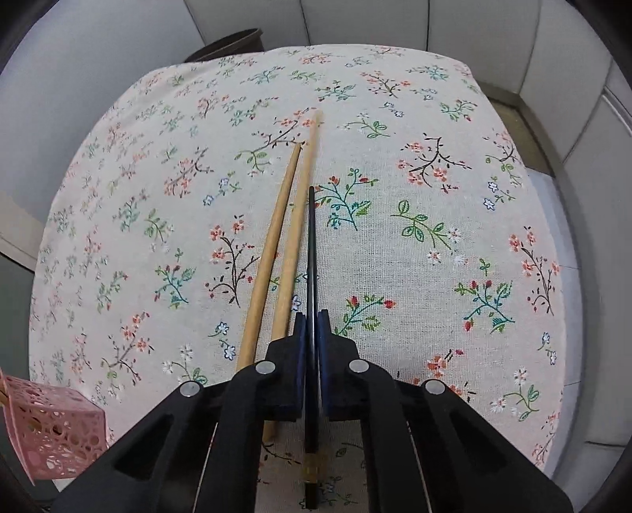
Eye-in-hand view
Question: How much farther from the viewer is the spot at pixel column 233, row 87 than the black chopstick at column 311, row 252?
A: 6.4 cm
B: 9.3 cm
C: 4.5 cm
Answer: B: 9.3 cm

Question: How much farther from the viewer is the spot at pixel column 412, row 227 than the spot at pixel column 379, row 381?
A: 3.1 cm
B: 6.3 cm
Answer: B: 6.3 cm

Question: Compute the depth of the flowered tablecloth at column 434, row 236 in camera coordinates.
A: 21.8 cm
B: 12.9 cm
Answer: B: 12.9 cm

Question: How far from the camera would you say the spot at pixel column 138, row 397 is?
A: 3.2 cm
B: 6.3 cm
C: 1.6 cm
D: 12.3 cm
Answer: D: 12.3 cm

Question: What is the distance between the camera and the spot at pixel column 416, row 341?
A: 11.1 cm
B: 21.7 cm
Answer: A: 11.1 cm

Question: Say the depth of the spot at pixel column 434, row 274.
A: 8.5 cm
B: 12.2 cm
Answer: B: 12.2 cm

